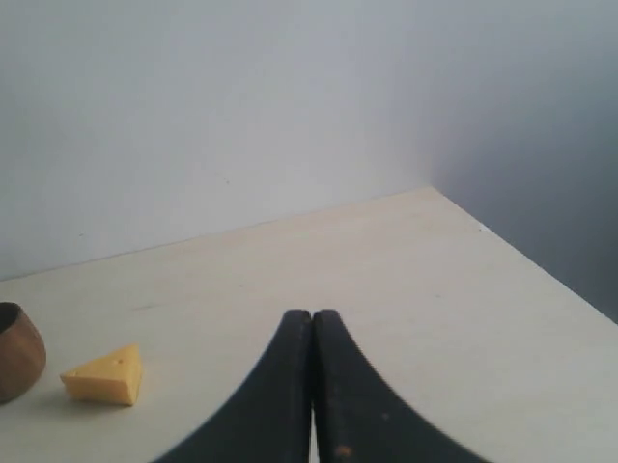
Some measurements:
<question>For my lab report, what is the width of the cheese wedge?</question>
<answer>Roughly 45 mm</answer>
